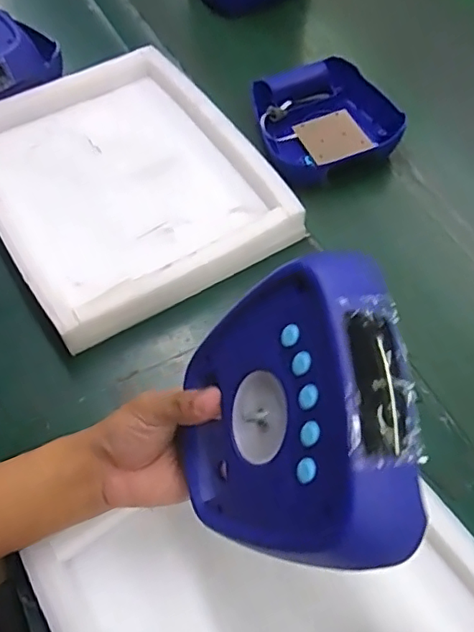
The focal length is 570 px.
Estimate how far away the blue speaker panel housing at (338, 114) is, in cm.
71.2
